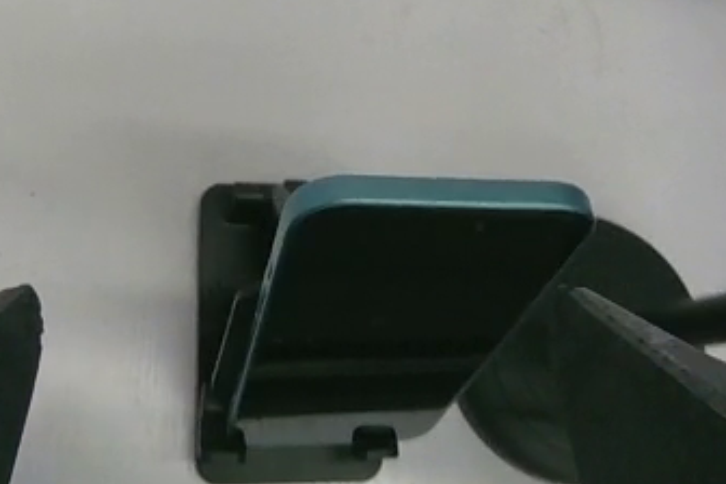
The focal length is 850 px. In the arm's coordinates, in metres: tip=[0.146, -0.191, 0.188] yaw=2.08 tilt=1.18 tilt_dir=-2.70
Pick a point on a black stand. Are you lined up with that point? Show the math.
Black stand: pixel (227, 437)
Going straight down, the gripper lands at: (238, 368)
Offset right in the image ≈ 0.001 m
Offset up in the image ≈ -0.018 m
Image right, in the arm's axes = (cos(yaw), sin(yaw)) = (cos(2.08), sin(2.08)) = (-0.487, 0.873)
Image up, in the arm's axes = (-sin(yaw), cos(yaw)) = (-0.873, -0.487)
Move = offset right × image right + offset up × image up = 0.001 × (-0.487, 0.873) + (-0.018) × (-0.873, -0.487) = (0.015, 0.010) m
Goal = tip + move = (0.146, -0.191) + (0.015, 0.010) = (0.161, -0.181) m
Length of the move = √(0.015² + 0.010²) = 0.018 m
Lined up (within 0.02 m)? 0.018 < 0.02, so yes
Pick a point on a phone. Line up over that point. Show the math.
Phone: pixel (418, 292)
Going straight down, the gripper lands at: (238, 368)
Offset right in the image ≈ 0.041 m
Offset up in the image ≈ 0.015 m
Image right, in the arm's axes = (cos(yaw), sin(yaw)) = (cos(2.08), sin(2.08)) = (-0.487, 0.873)
Image up, in the arm's axes = (-sin(yaw), cos(yaw)) = (-0.873, -0.487)
Move = offset right × image right + offset up × image up = 0.041 × (-0.487, 0.873) + 0.015 × (-0.873, -0.487) = (-0.033, 0.028) m
Goal = tip + move = (0.146, -0.191) + (-0.033, 0.028) = (0.113, -0.163) m
Length of the move = √((-0.033)² + 0.028²) = 0.043 m
Lined up before moving (within 0.02 m)? 0.043 ≥ 0.02, so no
